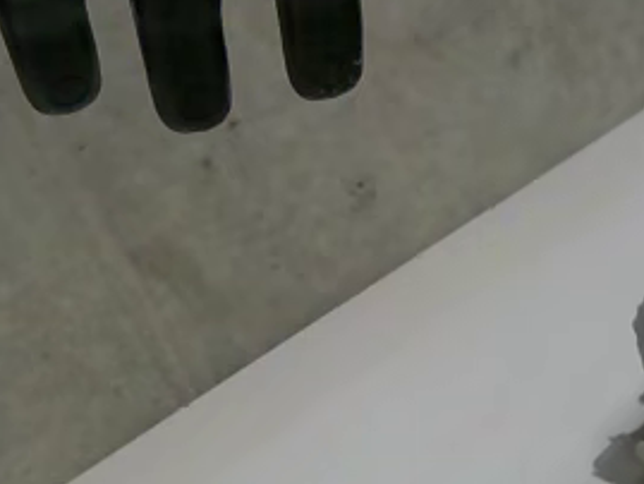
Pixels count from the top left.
Tell me the distance from the camera to the spot at pixel (635,226).
Answer: ~24.6 inches
How far does the camera sit from the spot at pixel (468,243)?
Answer: ~30.9 inches
Please tell me the depth of the spot at pixel (254,171) as seen from the camera.
Answer: ~29.8 inches
Camera-to-spot at pixel (29,274) range?
Answer: ~26.4 inches
